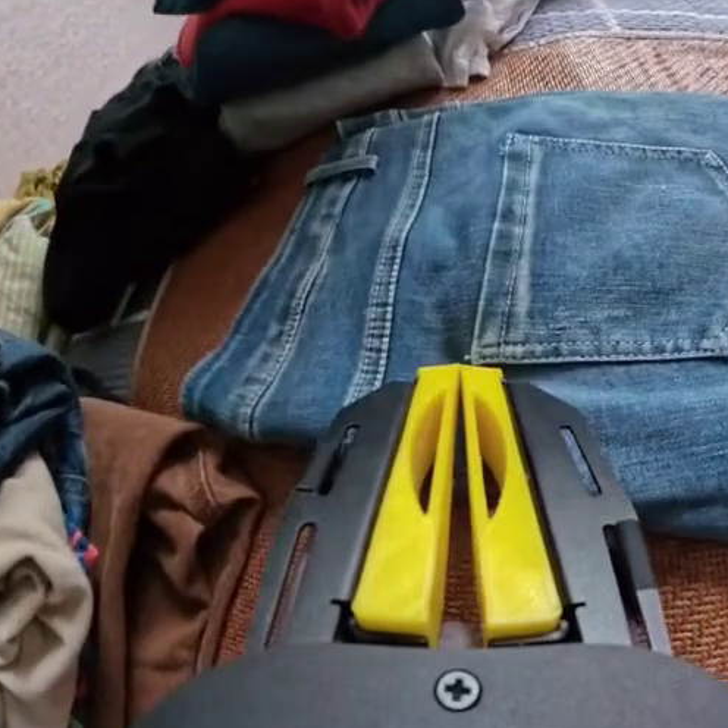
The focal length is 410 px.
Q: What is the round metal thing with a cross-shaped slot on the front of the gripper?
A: A screw
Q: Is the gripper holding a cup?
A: No, the gripper isn't holding a cup.
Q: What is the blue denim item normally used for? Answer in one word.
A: Wearing
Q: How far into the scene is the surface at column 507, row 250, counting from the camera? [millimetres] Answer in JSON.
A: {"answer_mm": 241}
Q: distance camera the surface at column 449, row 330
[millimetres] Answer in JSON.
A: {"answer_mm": 229}
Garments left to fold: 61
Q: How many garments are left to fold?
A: There are 61 garments left to fold.
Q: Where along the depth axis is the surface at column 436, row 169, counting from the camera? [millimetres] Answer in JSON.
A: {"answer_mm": 290}
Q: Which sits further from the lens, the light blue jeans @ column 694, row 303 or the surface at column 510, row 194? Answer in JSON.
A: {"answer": "surface at column 510, row 194"}
